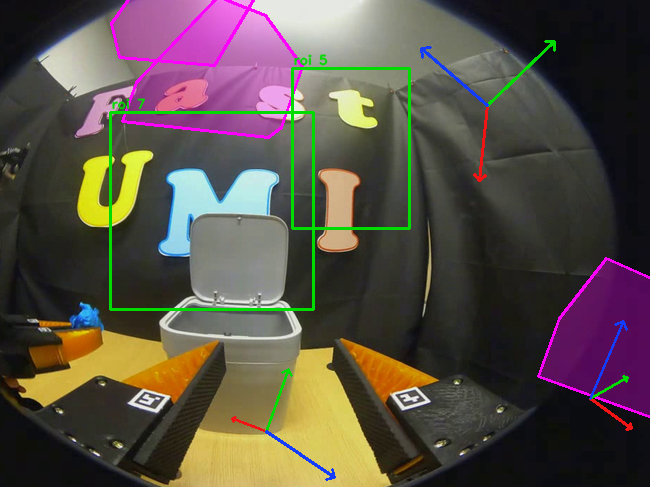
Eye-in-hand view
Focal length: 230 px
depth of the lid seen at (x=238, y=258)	404 mm.
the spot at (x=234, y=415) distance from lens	231 mm.
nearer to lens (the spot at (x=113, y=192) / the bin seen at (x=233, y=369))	The bin seen at (x=233, y=369).
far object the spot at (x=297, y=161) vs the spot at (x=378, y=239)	The spot at (x=378, y=239).
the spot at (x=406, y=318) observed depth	750 mm.
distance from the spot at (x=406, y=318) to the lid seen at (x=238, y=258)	647 mm.
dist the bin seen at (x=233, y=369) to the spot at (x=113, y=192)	706 mm.
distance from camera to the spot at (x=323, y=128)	722 mm.
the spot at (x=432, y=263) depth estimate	712 mm.
